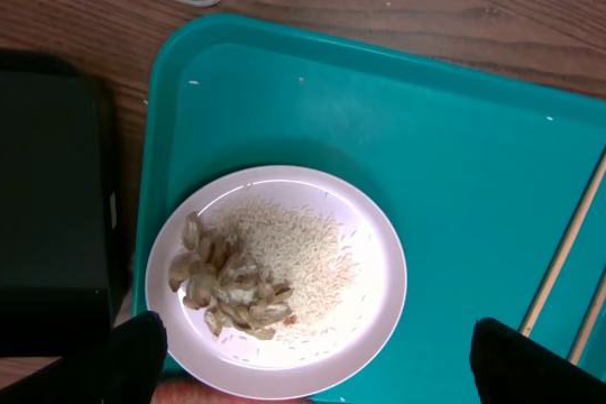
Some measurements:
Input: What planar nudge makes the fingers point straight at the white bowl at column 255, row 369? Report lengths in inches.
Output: left by 2 inches; down by 7 inches
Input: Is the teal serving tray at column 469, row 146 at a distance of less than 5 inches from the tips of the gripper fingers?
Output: no
